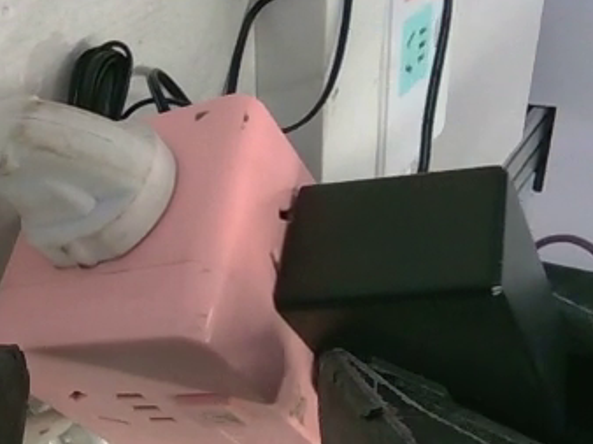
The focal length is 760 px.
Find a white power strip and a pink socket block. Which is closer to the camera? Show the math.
White power strip: pixel (357, 146), depth ≈ 31.8 cm
Pink socket block: pixel (171, 362), depth ≈ 14.3 cm
Comparison: 14.3 < 31.8
Closer: pink socket block
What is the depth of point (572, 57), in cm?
69.5
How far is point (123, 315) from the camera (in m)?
0.143
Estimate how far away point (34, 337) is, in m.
0.150
